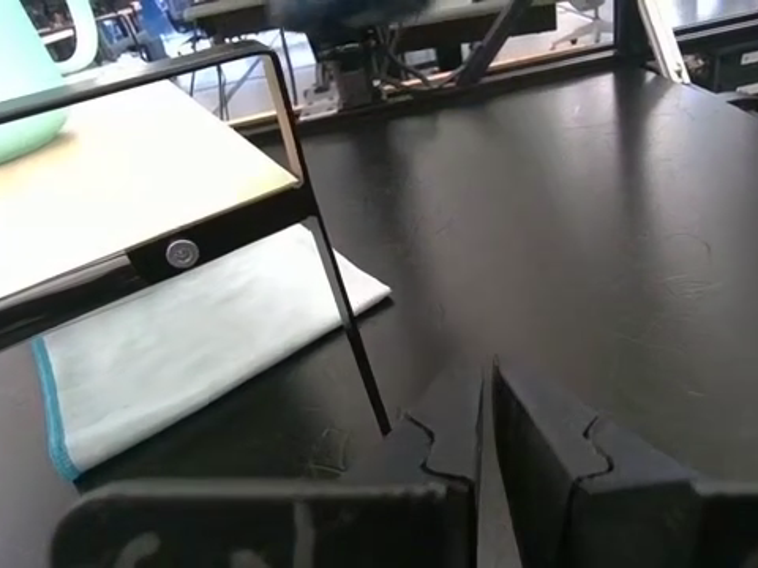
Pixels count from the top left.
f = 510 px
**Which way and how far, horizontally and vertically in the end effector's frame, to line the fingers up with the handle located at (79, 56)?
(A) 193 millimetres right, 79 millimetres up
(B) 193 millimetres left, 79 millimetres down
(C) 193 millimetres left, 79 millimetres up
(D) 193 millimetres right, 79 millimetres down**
(C)

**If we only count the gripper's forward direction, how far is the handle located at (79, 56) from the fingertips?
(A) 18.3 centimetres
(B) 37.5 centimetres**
(A)

